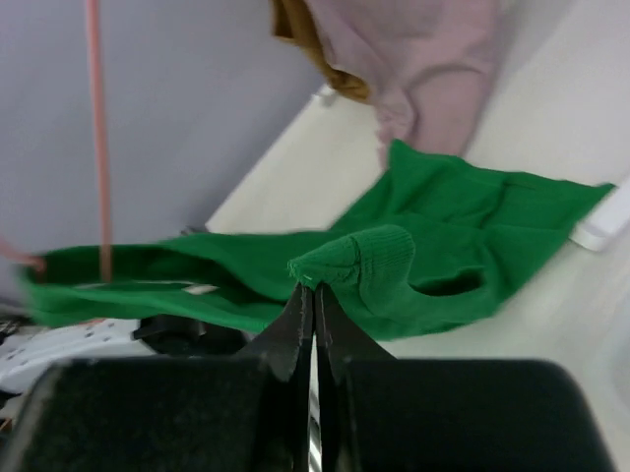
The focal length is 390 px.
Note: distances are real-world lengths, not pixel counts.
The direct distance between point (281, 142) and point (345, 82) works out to 16.8 cm.
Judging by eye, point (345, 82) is 67.3 cm from the camera.
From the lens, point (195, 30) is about 63.1 cm away.
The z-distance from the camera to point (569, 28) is 49.9 cm.
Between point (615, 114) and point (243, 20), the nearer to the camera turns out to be point (615, 114).
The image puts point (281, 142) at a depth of 75.4 cm.
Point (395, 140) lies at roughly 53.3 cm from the camera.
